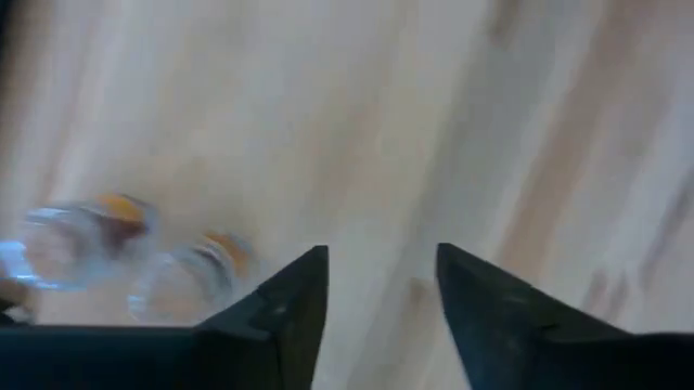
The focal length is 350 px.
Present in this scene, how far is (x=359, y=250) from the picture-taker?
0.207 meters

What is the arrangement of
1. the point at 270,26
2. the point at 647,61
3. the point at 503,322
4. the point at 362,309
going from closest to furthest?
the point at 503,322
the point at 270,26
the point at 362,309
the point at 647,61

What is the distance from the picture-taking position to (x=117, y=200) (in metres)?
0.191

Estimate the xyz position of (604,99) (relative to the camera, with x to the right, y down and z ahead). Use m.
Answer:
(0.178, -0.069, 0.242)

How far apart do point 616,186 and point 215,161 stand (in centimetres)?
27.5

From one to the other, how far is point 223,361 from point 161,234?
0.191 m

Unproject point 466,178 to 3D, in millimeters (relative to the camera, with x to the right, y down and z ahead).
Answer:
(83, -14, 248)

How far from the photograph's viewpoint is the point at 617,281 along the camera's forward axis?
262 mm

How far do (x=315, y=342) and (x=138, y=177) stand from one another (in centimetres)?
16.8

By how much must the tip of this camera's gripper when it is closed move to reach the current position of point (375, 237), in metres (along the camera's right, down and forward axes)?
(0.005, 0.004, 0.097)

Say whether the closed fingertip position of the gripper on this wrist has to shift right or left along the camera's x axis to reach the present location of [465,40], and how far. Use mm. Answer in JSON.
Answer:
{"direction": "right", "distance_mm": 54}

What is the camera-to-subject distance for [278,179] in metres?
0.200

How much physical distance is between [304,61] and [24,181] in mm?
218

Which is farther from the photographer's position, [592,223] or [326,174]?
[592,223]

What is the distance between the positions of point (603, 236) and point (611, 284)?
3.8 cm

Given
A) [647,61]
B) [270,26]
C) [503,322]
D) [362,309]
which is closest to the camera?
[503,322]

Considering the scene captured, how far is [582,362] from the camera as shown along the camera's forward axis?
4.7 centimetres

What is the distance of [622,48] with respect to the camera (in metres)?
0.237

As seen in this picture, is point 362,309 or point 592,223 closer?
point 362,309

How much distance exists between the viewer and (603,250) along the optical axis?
0.258 meters

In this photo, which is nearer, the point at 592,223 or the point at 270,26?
the point at 270,26

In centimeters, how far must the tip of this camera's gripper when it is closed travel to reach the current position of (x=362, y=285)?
10.7

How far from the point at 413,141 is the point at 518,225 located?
0.379 feet

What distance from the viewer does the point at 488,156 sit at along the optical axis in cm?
24.6

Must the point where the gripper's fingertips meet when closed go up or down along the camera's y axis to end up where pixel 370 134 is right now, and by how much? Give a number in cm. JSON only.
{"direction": "up", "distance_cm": 5.4}

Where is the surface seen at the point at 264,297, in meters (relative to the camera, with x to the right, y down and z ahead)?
(-0.017, 0.020, 0.070)

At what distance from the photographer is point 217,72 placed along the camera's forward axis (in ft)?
0.627
